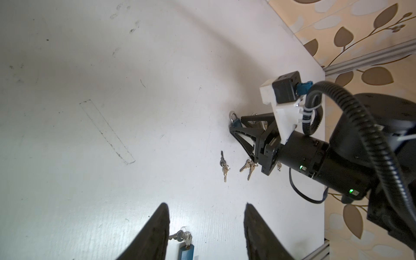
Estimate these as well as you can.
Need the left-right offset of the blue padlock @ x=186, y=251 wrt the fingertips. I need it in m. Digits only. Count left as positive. +0.03
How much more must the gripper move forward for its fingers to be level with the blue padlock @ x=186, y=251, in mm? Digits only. 62
